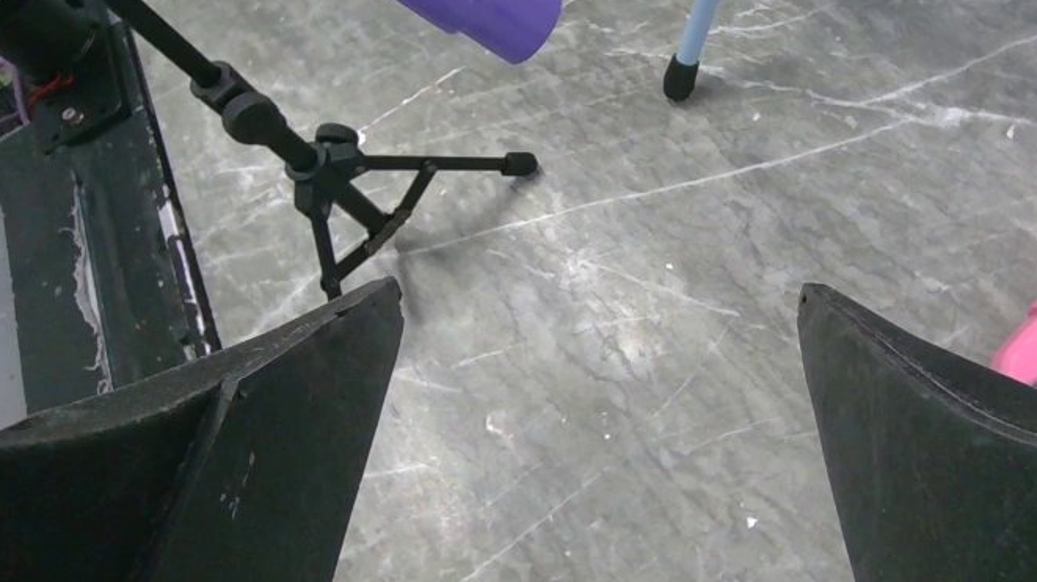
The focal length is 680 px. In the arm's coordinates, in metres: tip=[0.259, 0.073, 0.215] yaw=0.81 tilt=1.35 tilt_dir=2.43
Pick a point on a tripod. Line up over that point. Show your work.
Tripod: pixel (323, 162)
Going straight down, the gripper lands at: (692, 449)
Gap right in the image ≈ -0.166 m
Gap up in the image ≈ 0.124 m
Image right, in the arm's axes = (cos(yaw), sin(yaw)) = (cos(0.81), sin(0.81)) = (0.689, 0.724)
Image up, in the arm's axes = (-sin(yaw), cos(yaw)) = (-0.724, 0.689)
Move = gap right × image right + gap up × image up = -0.166 × (0.689, 0.724) + 0.124 × (-0.724, 0.689) = (-0.204, -0.035) m
Target = tip + move = (0.259, 0.073) + (-0.204, -0.035) = (0.055, 0.038) m
Length of the move = √((-0.204)² + (-0.035)²) = 0.207 m
Already lined up (within 0.02 m)? 0.207 ≥ 0.02, so no
